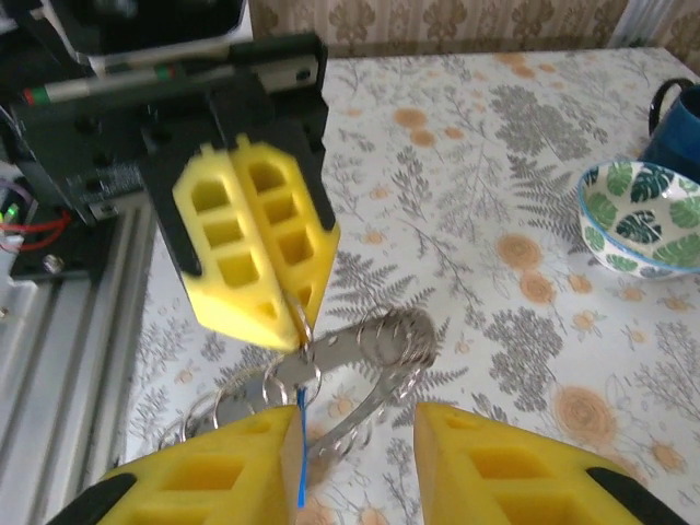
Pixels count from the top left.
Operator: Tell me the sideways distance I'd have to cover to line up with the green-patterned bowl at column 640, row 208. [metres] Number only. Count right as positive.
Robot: +0.27
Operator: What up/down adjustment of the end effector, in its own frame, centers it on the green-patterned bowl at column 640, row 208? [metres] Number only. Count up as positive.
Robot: -0.05
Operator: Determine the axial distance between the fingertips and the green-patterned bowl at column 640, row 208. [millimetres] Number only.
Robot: 305
